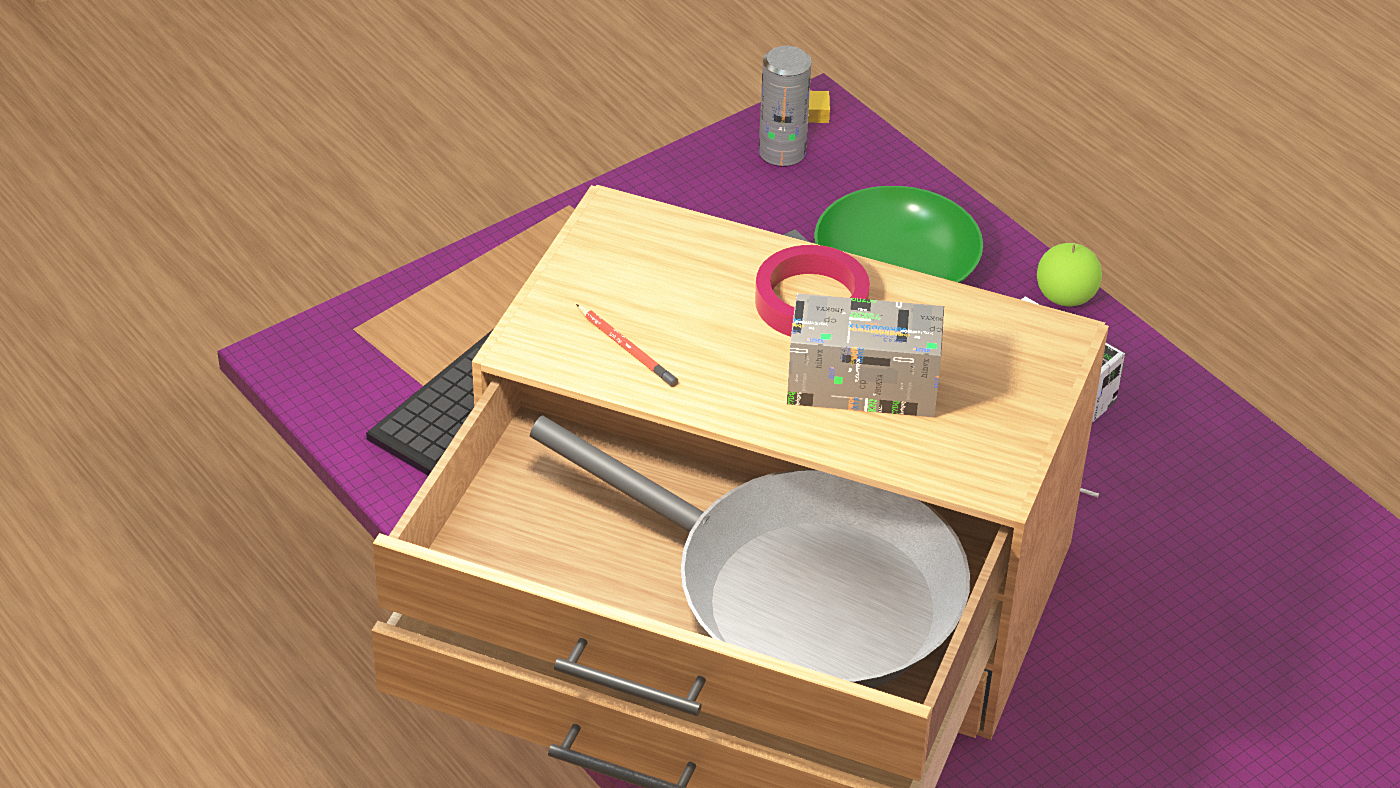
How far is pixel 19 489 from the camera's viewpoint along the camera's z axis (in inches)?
135.11

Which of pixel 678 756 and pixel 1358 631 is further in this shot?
pixel 1358 631

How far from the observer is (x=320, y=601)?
330.3 centimetres

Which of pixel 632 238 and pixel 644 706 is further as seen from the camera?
pixel 632 238

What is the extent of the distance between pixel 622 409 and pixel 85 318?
162.3 cm

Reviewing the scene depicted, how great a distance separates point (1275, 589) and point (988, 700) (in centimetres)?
34.9

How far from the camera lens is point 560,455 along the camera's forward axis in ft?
7.664

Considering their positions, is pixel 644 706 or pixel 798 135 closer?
pixel 644 706

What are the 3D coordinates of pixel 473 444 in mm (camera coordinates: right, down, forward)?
(-197, 44, 2287)

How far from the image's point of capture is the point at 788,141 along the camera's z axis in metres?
2.913

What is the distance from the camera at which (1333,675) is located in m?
2.424

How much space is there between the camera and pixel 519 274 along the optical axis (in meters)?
2.802

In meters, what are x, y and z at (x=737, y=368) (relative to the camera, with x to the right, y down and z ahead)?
(0.033, -0.022, 2.293)

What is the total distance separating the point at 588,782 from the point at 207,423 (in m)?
0.795

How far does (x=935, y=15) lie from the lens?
4231 millimetres

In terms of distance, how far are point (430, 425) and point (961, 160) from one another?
5.088 ft

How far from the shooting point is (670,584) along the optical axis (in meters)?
2.228
